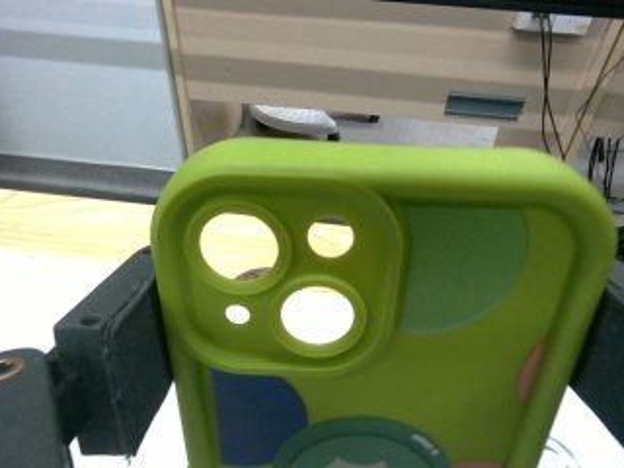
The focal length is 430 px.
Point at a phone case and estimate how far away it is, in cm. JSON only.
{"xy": [453, 299], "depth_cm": 6.7}
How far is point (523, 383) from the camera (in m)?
0.072
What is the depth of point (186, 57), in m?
1.233
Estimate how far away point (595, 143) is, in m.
1.407
